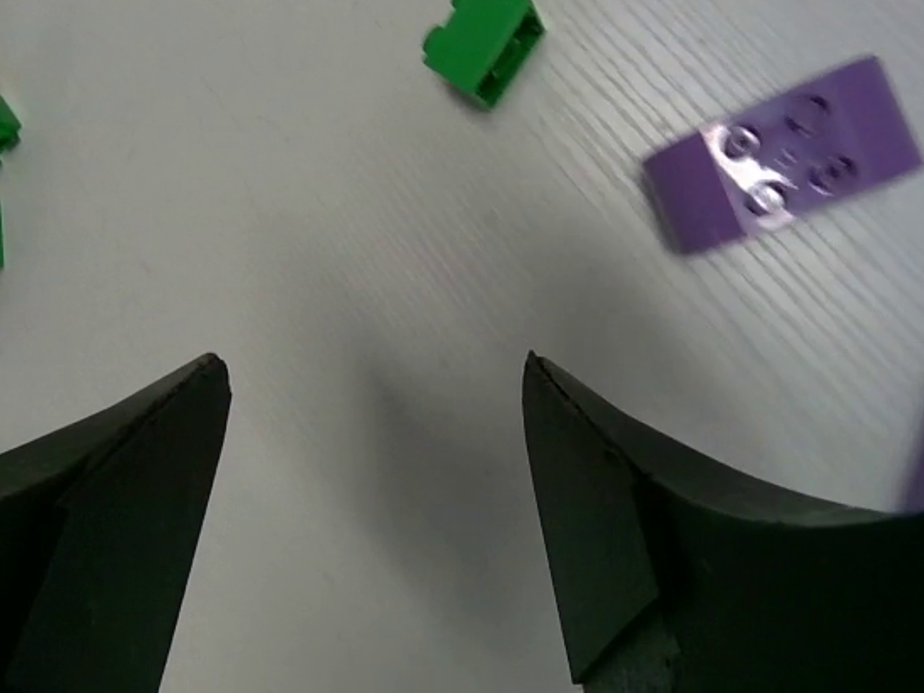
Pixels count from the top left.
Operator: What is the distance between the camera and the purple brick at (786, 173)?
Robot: 16.4 centimetres
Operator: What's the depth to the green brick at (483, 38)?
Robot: 19.3 centimetres
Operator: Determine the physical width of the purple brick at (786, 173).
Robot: 3.0 centimetres
